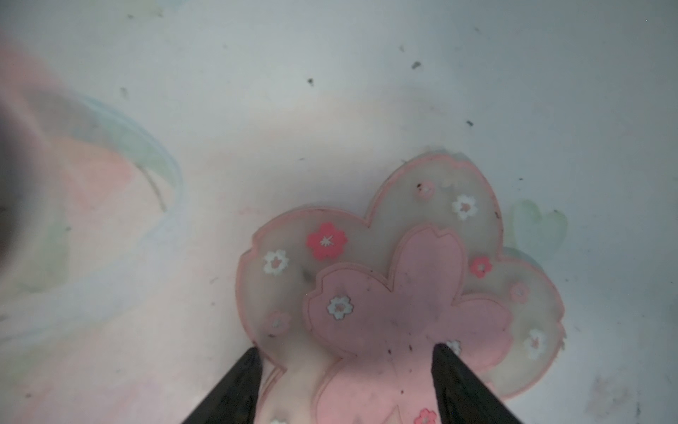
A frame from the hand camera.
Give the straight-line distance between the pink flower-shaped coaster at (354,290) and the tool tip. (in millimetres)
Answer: 24
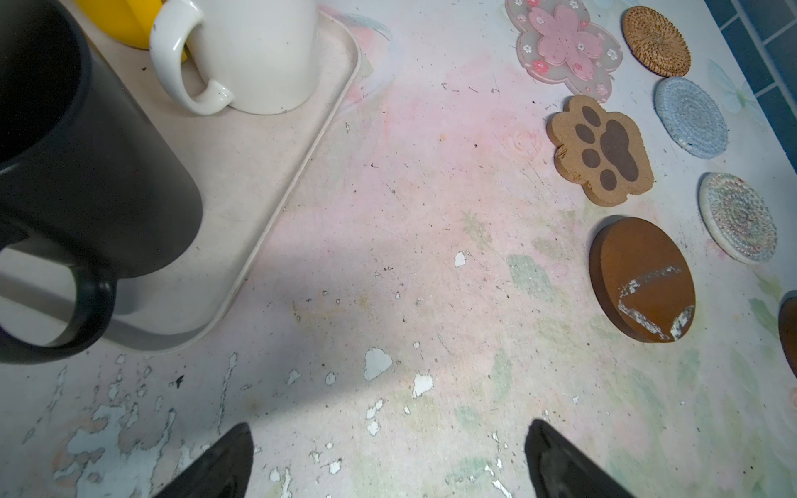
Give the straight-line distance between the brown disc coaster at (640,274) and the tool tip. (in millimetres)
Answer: 282
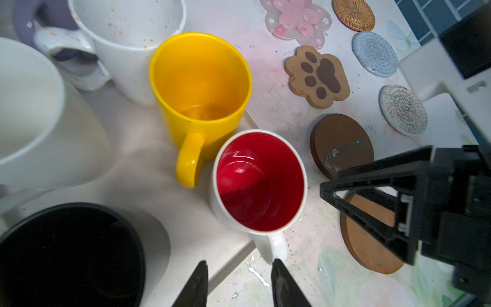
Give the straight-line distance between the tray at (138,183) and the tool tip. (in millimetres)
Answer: 156
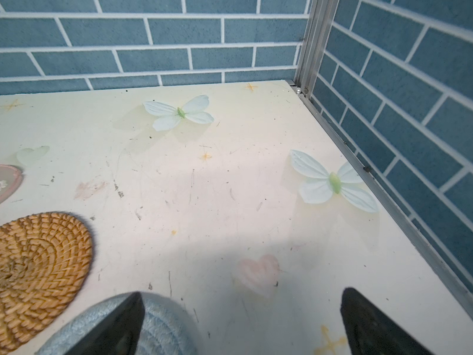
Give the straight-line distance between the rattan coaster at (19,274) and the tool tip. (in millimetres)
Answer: 186
